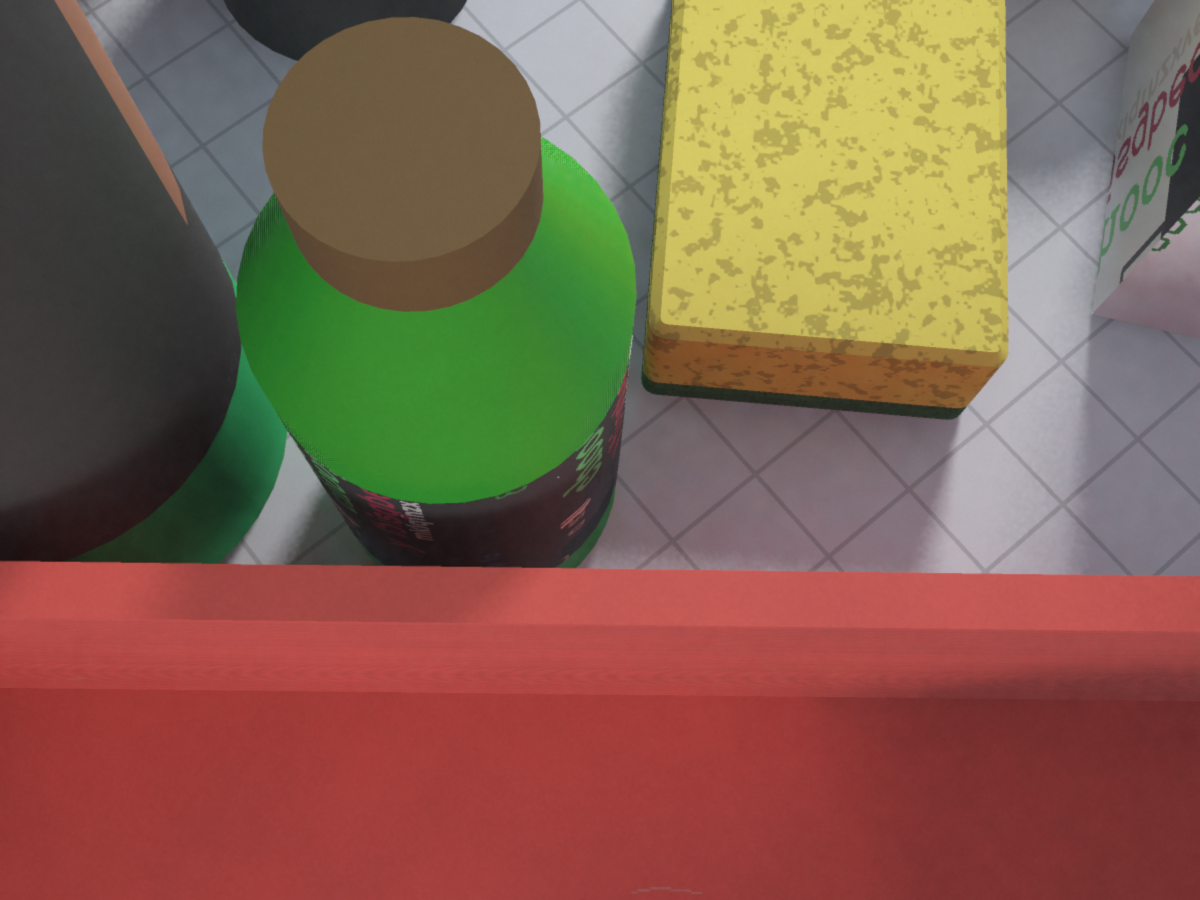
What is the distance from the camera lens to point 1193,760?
0.247 metres

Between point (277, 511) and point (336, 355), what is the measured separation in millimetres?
107

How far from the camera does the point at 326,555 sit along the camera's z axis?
259 mm

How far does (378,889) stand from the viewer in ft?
0.779

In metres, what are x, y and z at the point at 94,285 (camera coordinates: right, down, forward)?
(-0.063, -0.021, 0.167)

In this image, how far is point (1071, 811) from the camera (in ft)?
0.800

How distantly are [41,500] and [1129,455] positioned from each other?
20.2cm

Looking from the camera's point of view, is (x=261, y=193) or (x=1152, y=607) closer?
(x=1152, y=607)

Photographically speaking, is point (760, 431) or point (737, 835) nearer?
point (737, 835)

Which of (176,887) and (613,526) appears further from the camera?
(613,526)

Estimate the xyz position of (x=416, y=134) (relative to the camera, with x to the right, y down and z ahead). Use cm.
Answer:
(-2.0, -3.4, 14.4)

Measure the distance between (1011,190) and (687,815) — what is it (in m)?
0.148

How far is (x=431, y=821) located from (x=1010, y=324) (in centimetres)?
15.3

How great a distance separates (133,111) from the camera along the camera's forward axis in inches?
7.08

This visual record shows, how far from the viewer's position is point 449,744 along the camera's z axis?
0.246 metres

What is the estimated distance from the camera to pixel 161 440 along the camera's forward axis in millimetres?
206

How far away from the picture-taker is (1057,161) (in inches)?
11.36
